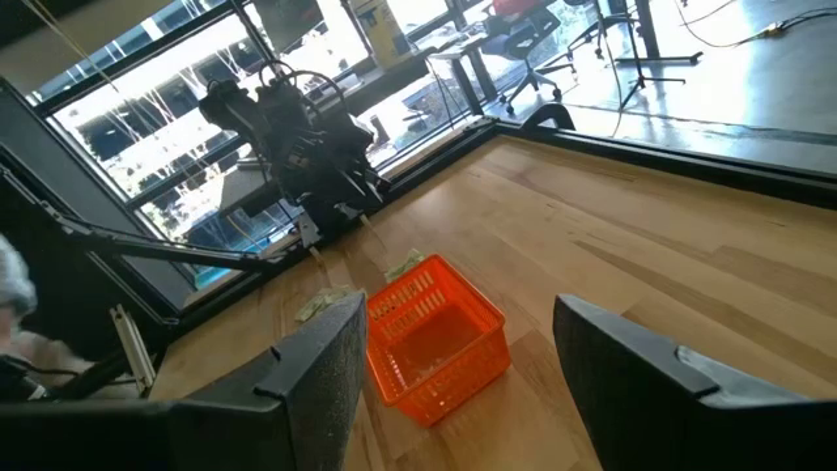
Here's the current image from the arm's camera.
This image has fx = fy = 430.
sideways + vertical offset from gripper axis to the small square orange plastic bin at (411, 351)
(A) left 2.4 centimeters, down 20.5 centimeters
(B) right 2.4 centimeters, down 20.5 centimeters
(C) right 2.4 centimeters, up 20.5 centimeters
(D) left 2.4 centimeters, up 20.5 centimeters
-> (A) left 2.4 centimeters, down 20.5 centimeters
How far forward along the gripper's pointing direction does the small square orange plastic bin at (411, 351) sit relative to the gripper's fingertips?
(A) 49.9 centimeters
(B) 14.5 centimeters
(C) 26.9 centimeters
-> (C) 26.9 centimeters
